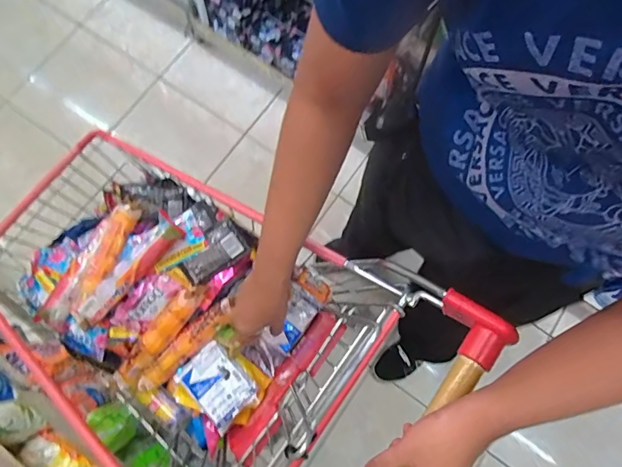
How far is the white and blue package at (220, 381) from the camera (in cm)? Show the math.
Edge pixels: (193, 357), (241, 411)
True size ≈ 11.6 cm
Size in the image = √((241 - 193)² + (411 - 357)²) = 72 px
Focal length ≈ 430 px
Distance from the camera = focal length × true size / size in the image = 430 × 11.6 / 72 = 69.3 cm
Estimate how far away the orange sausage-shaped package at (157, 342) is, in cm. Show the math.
Edge pixels: (205, 285), (124, 381)
True size ≈ 20.3 cm
Size in the image = √((205 - 124)² + (381 - 285)²) = 126 px
Distance from the camera = focal length × true size / size in the image = 430 × 20.3 / 126 = 69.3 cm
